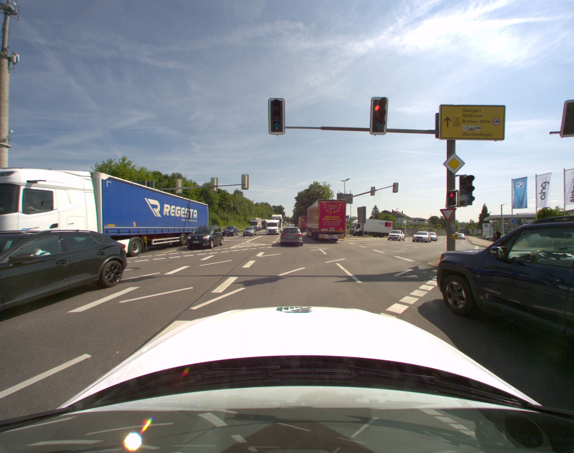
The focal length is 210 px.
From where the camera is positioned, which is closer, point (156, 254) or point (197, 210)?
point (156, 254)

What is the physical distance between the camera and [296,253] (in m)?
11.7

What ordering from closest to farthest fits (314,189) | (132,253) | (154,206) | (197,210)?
(132,253) → (154,206) → (197,210) → (314,189)

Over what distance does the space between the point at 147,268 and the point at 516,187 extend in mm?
37653

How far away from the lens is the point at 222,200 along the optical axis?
77.2 m

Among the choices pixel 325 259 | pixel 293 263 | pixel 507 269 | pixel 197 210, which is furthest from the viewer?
pixel 197 210

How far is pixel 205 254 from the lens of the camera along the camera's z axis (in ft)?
39.1

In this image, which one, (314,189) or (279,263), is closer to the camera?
(279,263)

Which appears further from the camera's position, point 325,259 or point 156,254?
point 156,254

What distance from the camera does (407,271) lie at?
7286 millimetres

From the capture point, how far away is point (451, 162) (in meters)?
8.28

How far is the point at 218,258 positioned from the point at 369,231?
127 ft

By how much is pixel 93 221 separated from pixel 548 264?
44.0 feet

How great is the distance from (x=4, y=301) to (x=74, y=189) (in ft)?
22.6

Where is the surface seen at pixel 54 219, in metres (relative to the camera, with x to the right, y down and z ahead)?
(-8.53, -0.20, 7.76)

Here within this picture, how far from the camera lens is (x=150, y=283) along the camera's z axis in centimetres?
580

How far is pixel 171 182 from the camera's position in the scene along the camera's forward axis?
57301 millimetres

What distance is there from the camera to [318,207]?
748 inches

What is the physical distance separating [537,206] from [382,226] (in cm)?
2249

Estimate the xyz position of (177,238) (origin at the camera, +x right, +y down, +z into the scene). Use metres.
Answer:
(-9.30, 1.10, 17.61)

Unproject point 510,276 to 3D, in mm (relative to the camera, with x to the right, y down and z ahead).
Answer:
(2850, 657, 2789)

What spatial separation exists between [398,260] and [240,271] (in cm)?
712

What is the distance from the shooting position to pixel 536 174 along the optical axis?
24.1 meters
